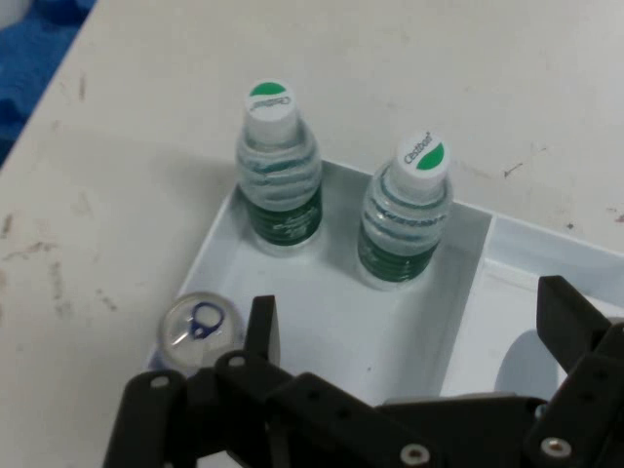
The real width of the white-and-green cap at (271, 116) is roughly 3.0 cm.
